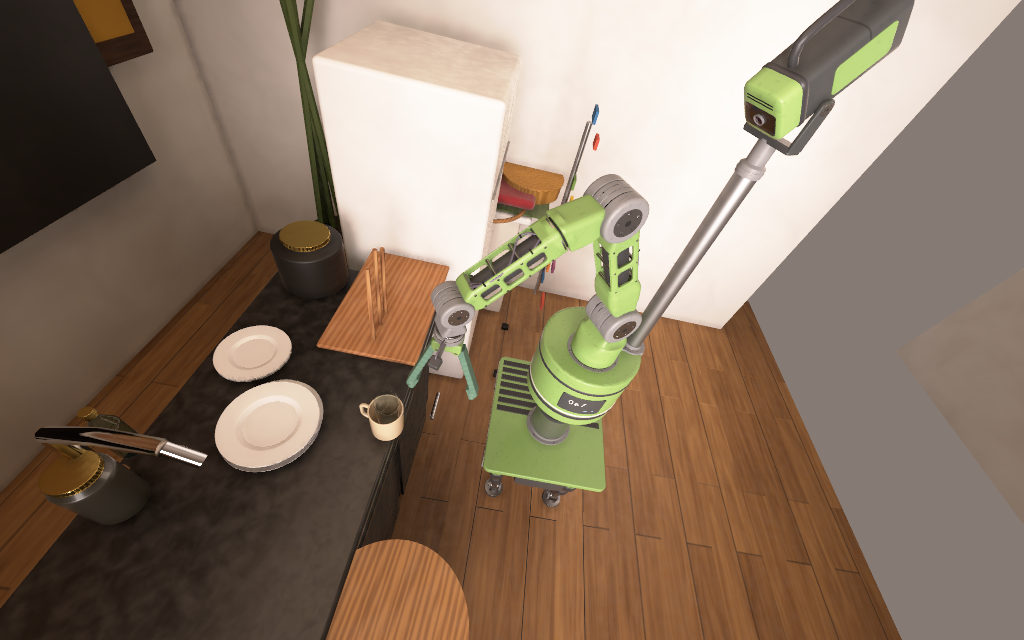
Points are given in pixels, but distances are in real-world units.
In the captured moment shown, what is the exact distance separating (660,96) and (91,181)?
264.1cm

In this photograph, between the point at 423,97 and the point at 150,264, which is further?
the point at 150,264

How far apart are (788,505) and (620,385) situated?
6.155 feet

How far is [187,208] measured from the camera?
2.25m

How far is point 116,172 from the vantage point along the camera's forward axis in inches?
66.66

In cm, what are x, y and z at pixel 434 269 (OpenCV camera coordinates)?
(-34.1, -22.2, 167.1)

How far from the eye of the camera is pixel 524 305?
2.93 metres

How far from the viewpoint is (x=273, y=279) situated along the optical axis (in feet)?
4.89

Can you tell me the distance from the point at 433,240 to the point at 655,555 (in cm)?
188.2

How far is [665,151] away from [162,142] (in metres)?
2.73

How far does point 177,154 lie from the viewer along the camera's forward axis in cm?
211.0

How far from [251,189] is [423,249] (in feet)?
6.11

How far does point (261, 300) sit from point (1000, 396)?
458.4 centimetres

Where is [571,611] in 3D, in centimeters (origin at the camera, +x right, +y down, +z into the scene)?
(26.6, 130.4, 170.1)

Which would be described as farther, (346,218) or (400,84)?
(346,218)

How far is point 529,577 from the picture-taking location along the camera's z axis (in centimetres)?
175.7

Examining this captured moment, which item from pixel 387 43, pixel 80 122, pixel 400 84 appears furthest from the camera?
pixel 80 122

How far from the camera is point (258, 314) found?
137.1 centimetres

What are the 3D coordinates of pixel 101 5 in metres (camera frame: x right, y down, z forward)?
(-1.660, -1.272, 1.537)

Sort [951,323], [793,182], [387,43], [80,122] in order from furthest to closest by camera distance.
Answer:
[951,323]
[793,182]
[80,122]
[387,43]

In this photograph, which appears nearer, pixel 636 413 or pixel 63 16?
pixel 63 16

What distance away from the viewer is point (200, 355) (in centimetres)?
217.7

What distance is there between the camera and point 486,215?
1.51 meters
